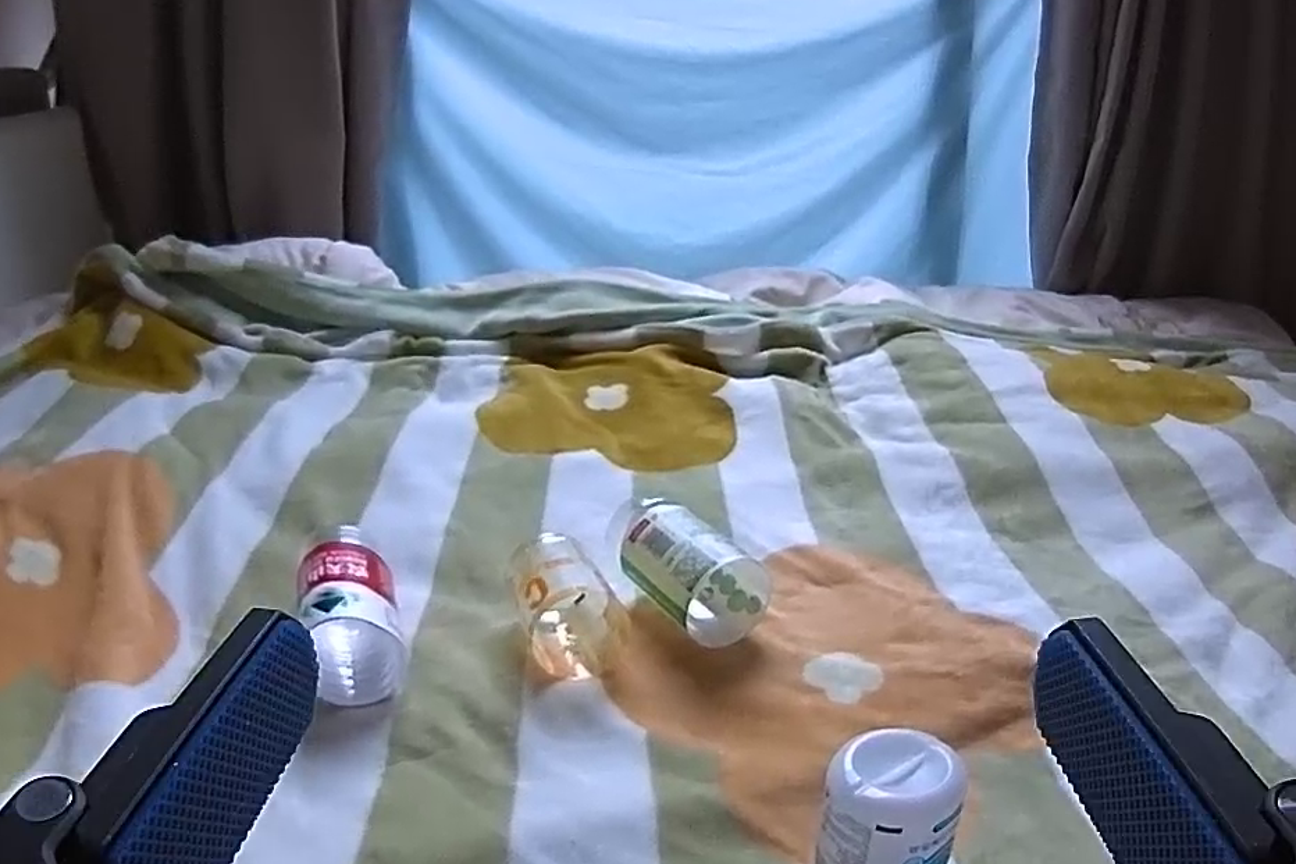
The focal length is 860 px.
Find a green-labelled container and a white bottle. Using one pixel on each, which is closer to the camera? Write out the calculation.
Green-labelled container: pixel (694, 571), depth ≈ 50.0 cm
White bottle: pixel (892, 825), depth ≈ 30.5 cm
Compare the depths: 30.5 < 50.0
Answer: white bottle
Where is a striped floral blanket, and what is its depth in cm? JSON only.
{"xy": [541, 846], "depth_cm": 35.6}
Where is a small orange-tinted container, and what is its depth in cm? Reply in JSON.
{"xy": [565, 605], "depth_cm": 47.8}
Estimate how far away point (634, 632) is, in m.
0.527
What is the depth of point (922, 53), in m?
1.316
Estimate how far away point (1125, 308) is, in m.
1.182
